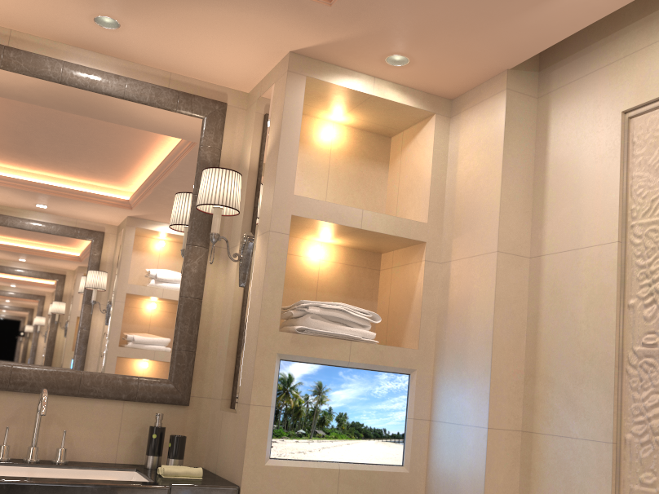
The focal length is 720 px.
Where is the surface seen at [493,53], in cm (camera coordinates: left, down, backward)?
(-61, -72, -270)

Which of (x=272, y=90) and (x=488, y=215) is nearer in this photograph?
(x=488, y=215)

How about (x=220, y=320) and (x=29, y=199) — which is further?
(x=220, y=320)

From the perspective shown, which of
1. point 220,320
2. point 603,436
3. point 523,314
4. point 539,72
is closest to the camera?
point 603,436

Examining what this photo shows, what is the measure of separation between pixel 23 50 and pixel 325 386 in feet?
5.79

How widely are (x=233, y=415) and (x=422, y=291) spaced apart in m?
0.90

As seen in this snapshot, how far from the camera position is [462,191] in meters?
2.95

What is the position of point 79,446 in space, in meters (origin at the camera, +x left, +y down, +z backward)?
(0.96, 0.77, -2.76)

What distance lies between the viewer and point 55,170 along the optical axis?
2856mm

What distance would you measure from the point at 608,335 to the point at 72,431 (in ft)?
6.50

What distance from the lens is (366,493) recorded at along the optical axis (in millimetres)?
2716

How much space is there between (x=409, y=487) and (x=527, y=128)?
4.82 feet

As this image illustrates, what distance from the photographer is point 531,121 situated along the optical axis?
283 cm

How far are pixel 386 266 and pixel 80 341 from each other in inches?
52.8

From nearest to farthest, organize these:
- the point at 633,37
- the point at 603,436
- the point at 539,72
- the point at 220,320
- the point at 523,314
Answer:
the point at 603,436, the point at 633,37, the point at 523,314, the point at 539,72, the point at 220,320

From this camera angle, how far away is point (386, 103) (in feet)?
10.0

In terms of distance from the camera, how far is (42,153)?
2844 mm

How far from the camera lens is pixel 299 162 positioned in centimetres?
321

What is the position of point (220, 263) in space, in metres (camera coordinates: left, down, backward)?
(0.47, 0.07, -3.11)

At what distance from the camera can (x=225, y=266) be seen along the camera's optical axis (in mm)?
3117

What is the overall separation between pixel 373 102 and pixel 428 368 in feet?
3.69

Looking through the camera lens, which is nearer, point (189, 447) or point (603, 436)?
point (603, 436)

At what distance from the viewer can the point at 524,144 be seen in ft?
9.16
